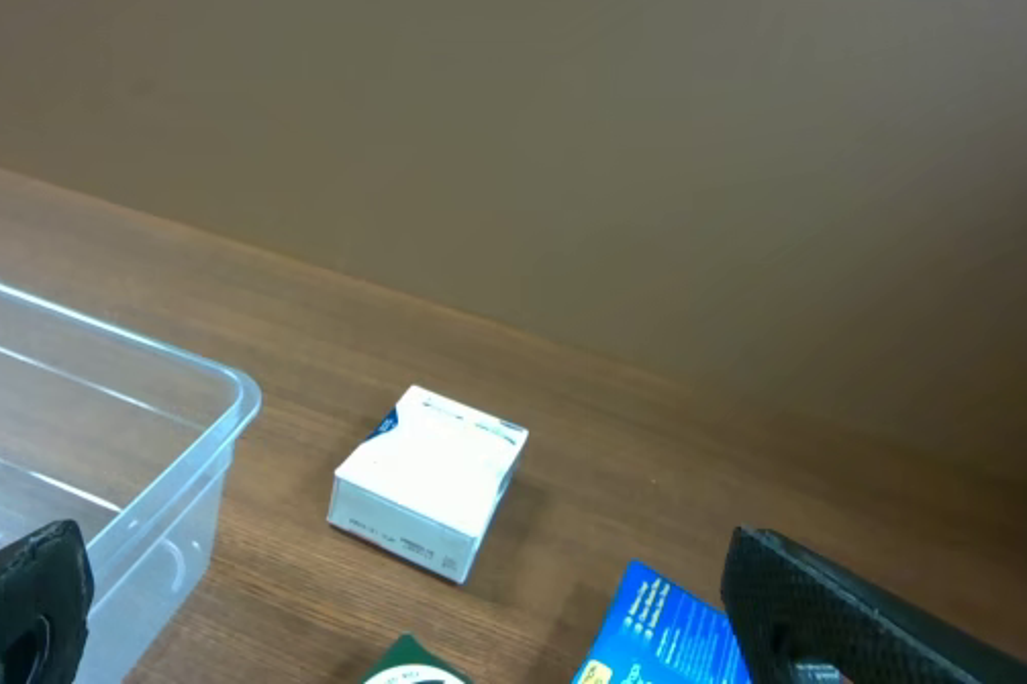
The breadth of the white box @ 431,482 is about 8.0 cm.
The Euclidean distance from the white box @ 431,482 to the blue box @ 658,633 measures 12.5 cm.
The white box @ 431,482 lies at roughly 34.4 cm from the camera.
